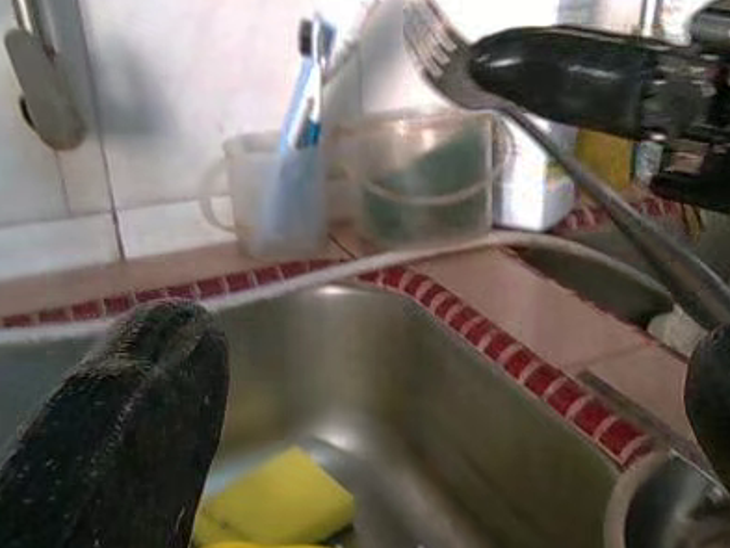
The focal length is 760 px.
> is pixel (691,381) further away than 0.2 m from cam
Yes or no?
no
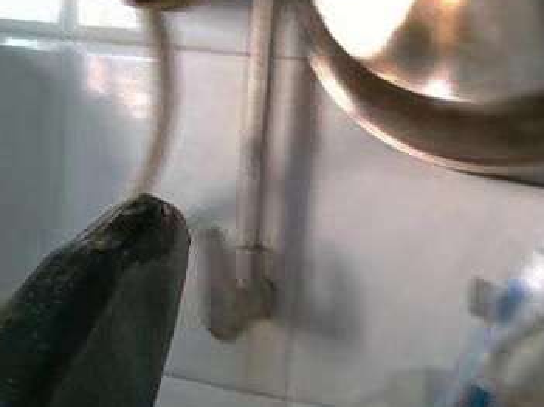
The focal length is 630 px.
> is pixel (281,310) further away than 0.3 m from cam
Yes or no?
yes
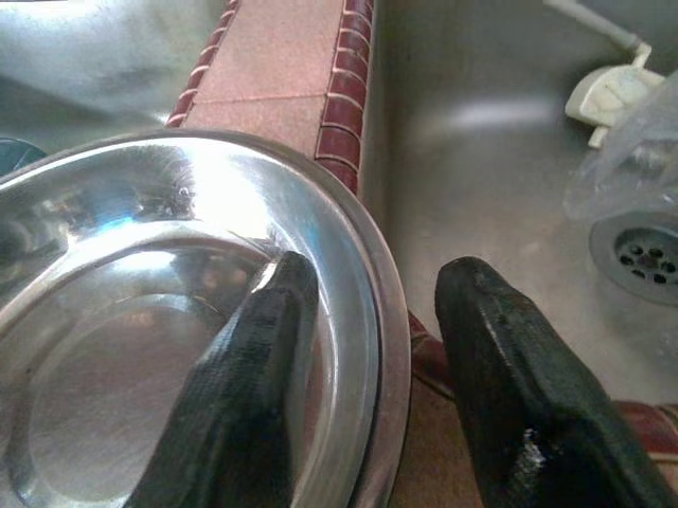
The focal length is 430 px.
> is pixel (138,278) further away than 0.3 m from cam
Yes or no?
no
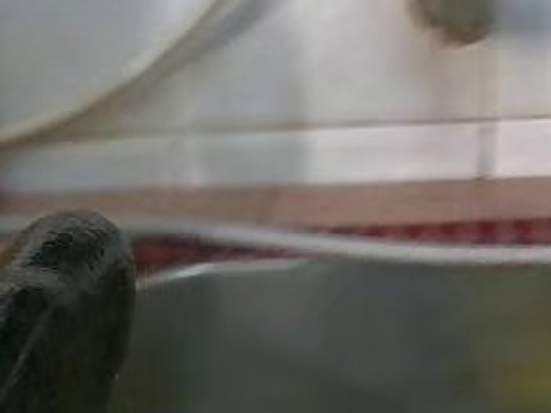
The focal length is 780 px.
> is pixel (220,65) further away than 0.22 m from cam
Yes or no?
yes
